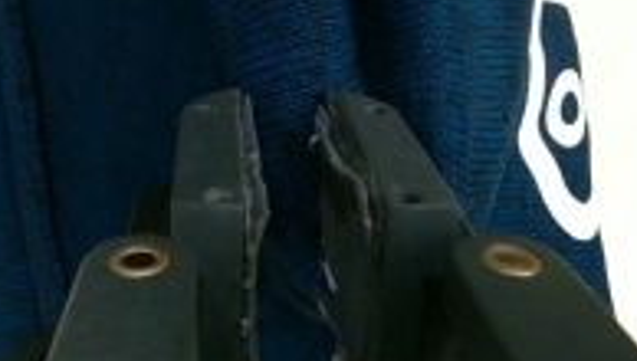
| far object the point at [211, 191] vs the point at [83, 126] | the point at [83, 126] |
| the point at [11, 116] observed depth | 6.4 inches |
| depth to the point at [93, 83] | 6.6 inches |
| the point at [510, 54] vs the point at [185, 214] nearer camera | the point at [185, 214] |
